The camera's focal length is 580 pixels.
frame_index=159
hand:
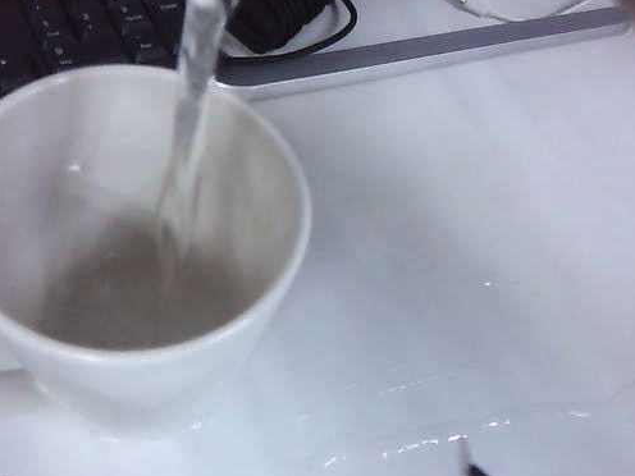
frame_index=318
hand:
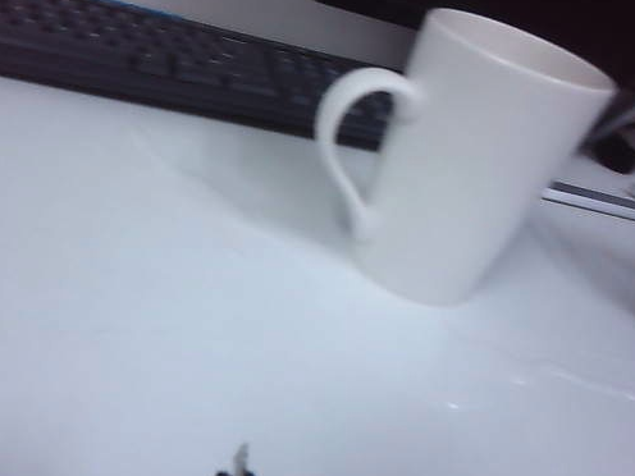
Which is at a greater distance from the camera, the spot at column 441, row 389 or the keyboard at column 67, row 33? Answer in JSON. {"value": "keyboard at column 67, row 33"}
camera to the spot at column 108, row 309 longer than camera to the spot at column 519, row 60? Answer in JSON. {"value": false}
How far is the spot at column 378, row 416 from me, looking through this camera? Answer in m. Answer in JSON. {"value_m": 0.229}
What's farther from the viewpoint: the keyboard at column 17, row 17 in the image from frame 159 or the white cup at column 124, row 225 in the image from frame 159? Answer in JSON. {"value": "keyboard"}
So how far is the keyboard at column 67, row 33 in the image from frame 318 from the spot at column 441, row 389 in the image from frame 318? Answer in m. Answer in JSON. {"value_m": 0.313}
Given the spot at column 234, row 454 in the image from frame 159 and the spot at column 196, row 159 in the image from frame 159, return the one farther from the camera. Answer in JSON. {"value": "spot at column 234, row 454 in the image from frame 159"}
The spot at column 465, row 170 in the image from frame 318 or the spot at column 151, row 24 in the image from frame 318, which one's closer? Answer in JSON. {"value": "spot at column 465, row 170 in the image from frame 318"}
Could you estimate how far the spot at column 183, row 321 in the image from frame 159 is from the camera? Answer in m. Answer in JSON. {"value_m": 0.243}
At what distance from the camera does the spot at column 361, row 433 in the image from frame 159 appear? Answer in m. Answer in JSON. {"value_m": 0.245}
